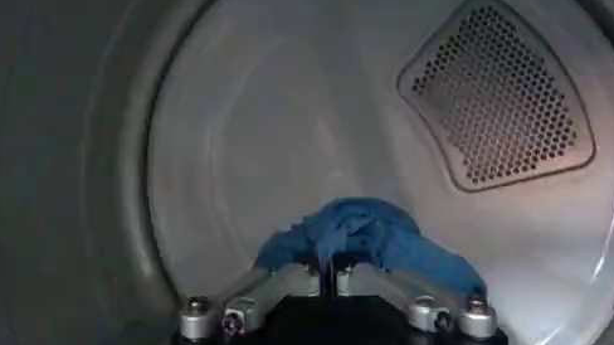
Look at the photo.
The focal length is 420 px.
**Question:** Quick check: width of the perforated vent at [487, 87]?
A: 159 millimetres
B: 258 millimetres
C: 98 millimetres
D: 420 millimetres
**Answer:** A

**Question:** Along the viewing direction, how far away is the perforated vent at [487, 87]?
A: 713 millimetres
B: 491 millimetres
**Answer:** B

